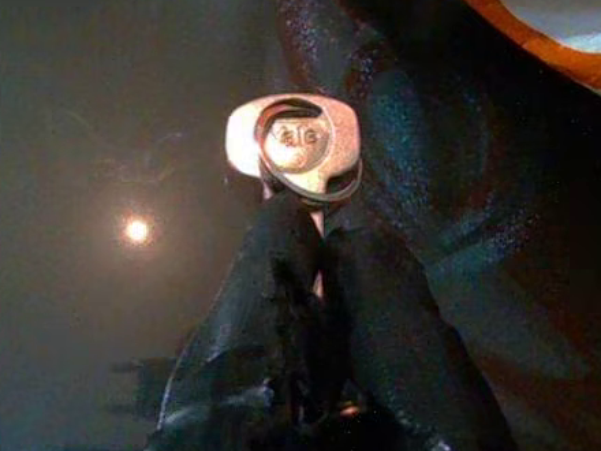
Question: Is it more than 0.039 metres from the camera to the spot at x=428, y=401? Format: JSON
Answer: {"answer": true}

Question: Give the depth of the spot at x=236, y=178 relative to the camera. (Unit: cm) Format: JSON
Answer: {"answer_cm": 11.2}

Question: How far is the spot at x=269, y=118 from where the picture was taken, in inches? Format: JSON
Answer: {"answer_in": 4.3}

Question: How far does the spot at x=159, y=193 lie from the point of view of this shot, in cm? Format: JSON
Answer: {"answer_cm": 16.3}

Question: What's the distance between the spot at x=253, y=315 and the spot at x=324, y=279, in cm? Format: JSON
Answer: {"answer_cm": 1.9}

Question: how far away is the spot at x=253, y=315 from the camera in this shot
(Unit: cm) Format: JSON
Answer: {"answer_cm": 6.8}

